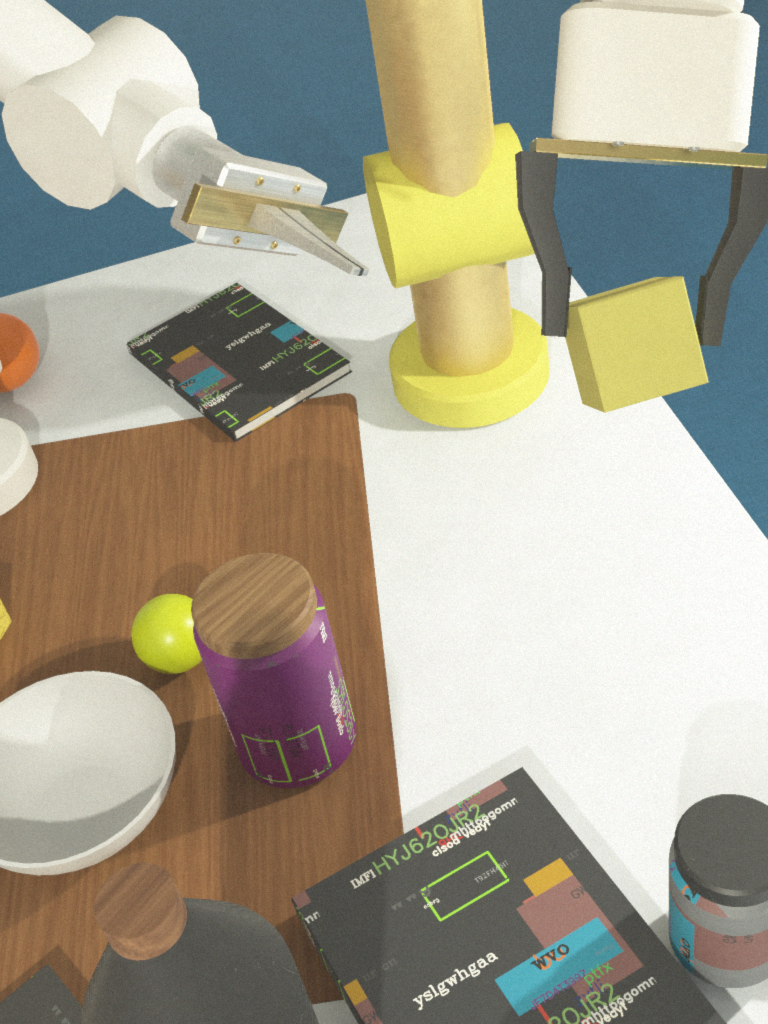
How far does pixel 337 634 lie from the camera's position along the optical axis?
96.8 cm

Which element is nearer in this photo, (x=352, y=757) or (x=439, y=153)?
(x=352, y=757)

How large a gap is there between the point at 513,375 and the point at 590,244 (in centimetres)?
176.8

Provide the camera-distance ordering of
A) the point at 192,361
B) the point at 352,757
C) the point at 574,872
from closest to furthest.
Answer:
the point at 574,872
the point at 352,757
the point at 192,361

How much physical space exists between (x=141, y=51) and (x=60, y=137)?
7.3 centimetres

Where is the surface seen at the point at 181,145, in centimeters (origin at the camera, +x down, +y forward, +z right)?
(-21.3, 78.1, -11.8)

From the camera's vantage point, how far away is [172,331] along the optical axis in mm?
1249

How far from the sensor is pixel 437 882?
786mm

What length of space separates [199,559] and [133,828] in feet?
0.90

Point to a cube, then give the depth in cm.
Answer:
(634, 344), 59.4 cm

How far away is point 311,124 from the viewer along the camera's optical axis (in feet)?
10.89

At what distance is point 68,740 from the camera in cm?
92.0

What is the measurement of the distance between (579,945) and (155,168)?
1.666 ft

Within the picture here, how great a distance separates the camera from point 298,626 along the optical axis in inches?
30.94

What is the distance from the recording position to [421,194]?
984 mm

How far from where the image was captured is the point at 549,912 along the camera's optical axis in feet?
2.50

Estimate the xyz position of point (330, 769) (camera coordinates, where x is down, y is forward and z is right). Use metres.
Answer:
(0.168, 0.872, -0.035)

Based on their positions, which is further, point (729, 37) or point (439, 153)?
point (439, 153)
